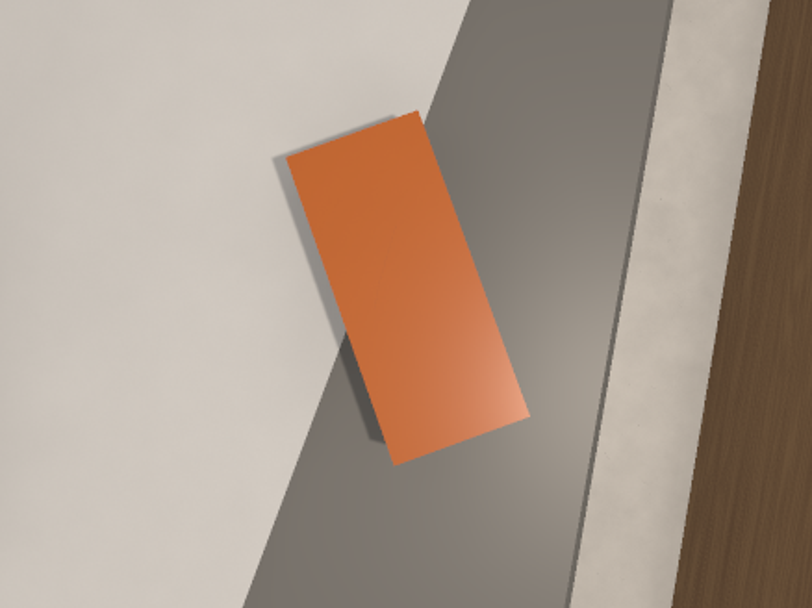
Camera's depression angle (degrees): 88
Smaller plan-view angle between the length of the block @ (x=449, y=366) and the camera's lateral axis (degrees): 70
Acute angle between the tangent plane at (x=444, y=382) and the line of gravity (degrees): 90
